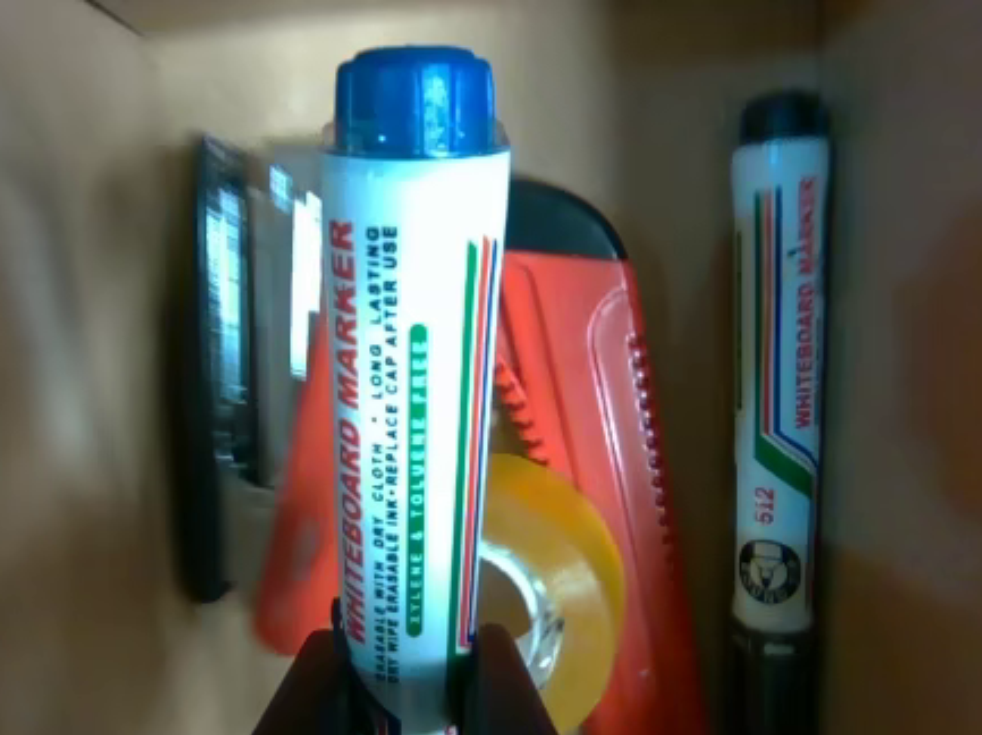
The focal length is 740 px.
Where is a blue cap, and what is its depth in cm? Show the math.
Pixel: (416, 89)
Edge pixels: (336, 102), (493, 102)
Size in pixels = 493 − 336 = 157 px
Physical size ≈ 1.2 cm
Depth = focal length × physical size ÷ size in pixels = 740 × 1.2 ÷ 157 = 5.7 cm
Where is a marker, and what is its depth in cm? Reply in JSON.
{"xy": [779, 162], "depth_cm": 12.8}
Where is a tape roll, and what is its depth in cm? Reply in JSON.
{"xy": [547, 547], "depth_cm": 13.3}
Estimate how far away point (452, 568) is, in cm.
7.3
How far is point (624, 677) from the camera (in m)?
0.149
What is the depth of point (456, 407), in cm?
6.6
